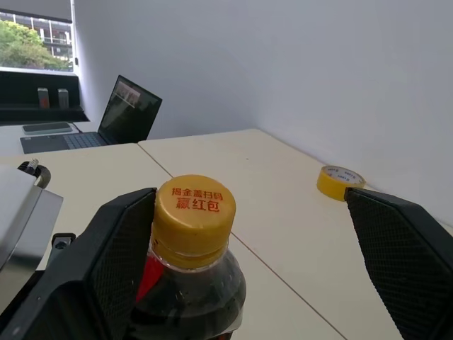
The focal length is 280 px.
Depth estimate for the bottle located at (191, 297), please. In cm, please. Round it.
10 centimetres.
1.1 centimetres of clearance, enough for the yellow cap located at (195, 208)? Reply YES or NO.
NO.
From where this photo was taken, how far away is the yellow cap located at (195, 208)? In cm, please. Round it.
9 centimetres.
